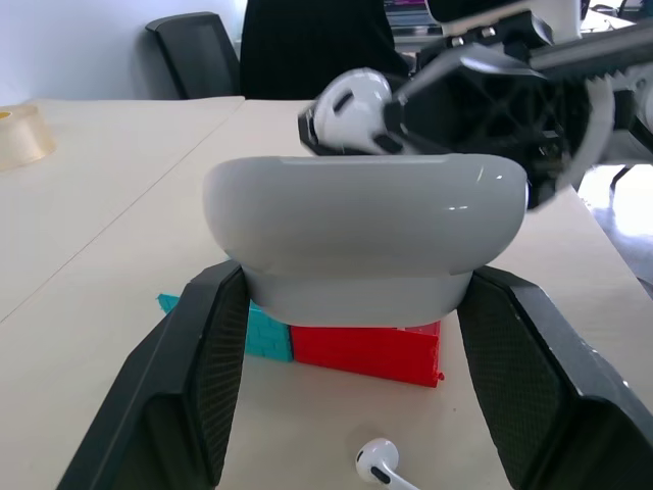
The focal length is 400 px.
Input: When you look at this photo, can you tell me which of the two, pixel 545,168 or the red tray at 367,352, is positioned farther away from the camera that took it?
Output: The red tray at 367,352 is the farther one.
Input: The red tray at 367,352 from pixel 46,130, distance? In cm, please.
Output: approx 59.2 cm
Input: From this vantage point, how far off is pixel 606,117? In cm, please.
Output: About 12.9 cm from the camera.
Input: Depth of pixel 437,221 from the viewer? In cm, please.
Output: Maybe 7.0 cm.
